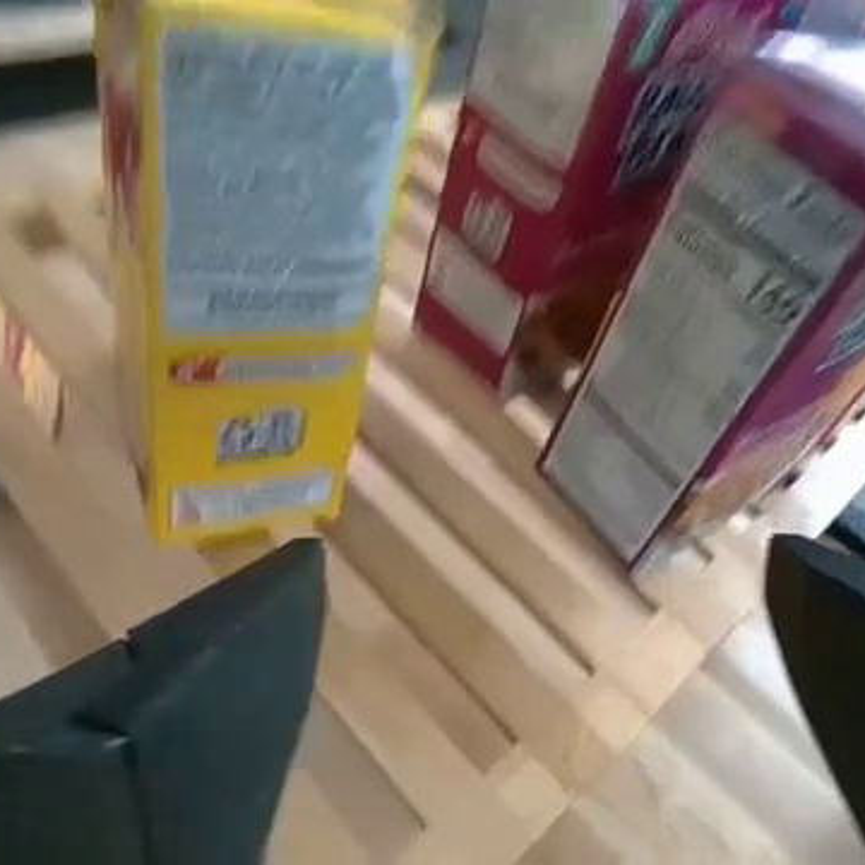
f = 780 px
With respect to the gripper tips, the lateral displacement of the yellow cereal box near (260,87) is 4.2 centimetres to the left.
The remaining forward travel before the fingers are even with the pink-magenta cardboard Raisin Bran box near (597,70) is 8.2 centimetres.
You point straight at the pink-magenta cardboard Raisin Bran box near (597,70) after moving 1.4 centimetres to the right and 7.0 centimetres up.
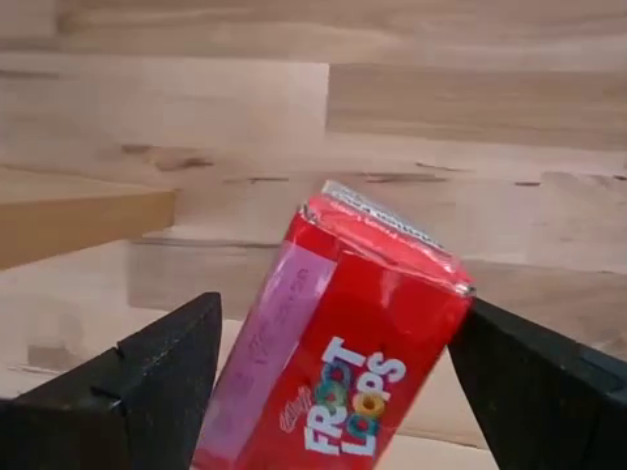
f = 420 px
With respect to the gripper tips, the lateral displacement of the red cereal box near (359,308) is 0.2 centimetres to the right.
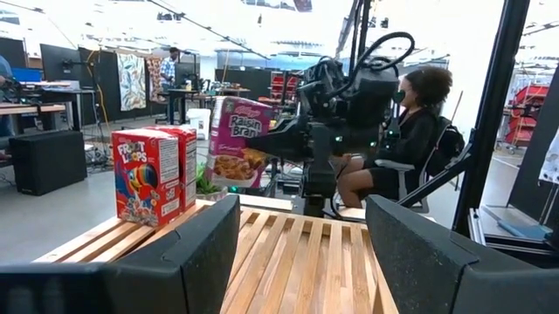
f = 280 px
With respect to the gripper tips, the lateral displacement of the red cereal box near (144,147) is 18.3 centimetres to the left.
